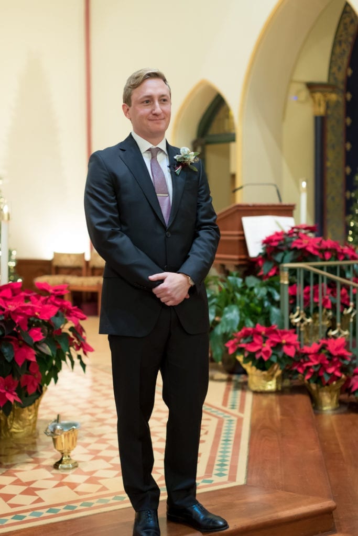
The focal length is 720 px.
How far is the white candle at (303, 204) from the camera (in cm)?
564.5
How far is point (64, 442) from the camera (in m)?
3.55
